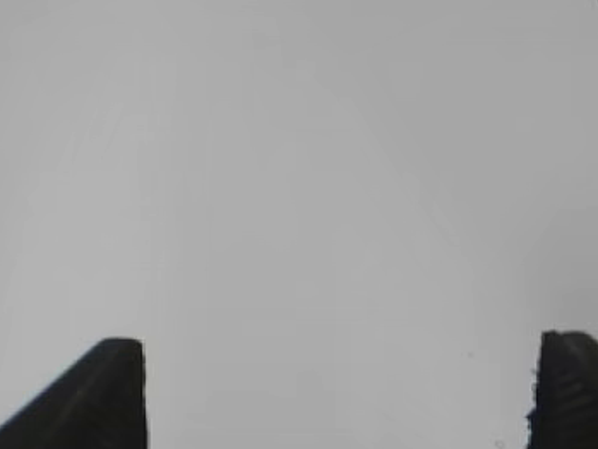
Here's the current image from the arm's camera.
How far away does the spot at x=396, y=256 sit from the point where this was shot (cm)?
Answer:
42.7 cm
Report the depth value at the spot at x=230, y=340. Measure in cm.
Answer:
38.7 cm
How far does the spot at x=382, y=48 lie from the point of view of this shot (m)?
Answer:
0.519 m
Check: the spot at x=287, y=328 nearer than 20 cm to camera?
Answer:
no
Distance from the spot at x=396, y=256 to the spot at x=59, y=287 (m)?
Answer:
0.163 m
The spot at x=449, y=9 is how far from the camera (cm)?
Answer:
55.2 cm
